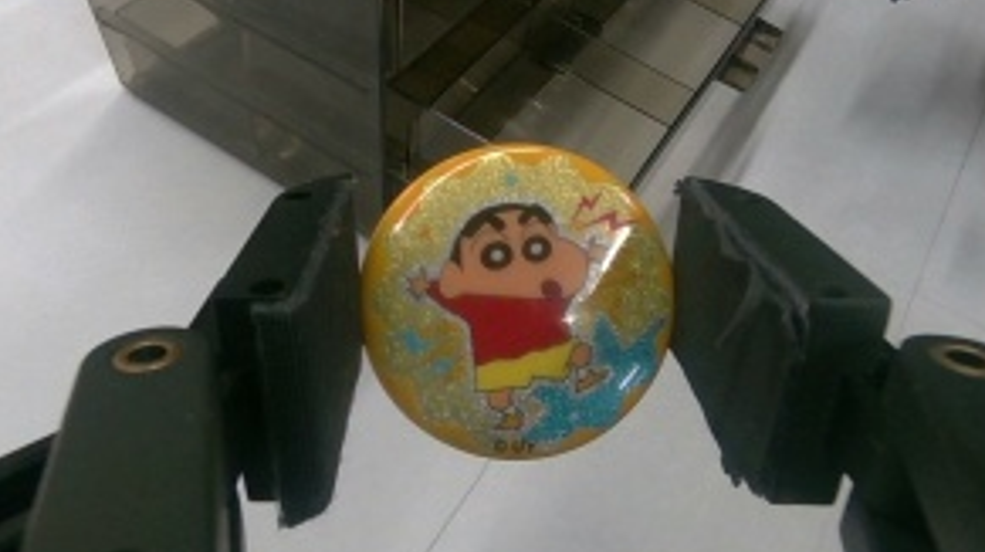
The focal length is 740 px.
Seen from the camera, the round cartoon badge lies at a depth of 0.090 m.
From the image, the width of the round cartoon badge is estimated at 0.040 m.
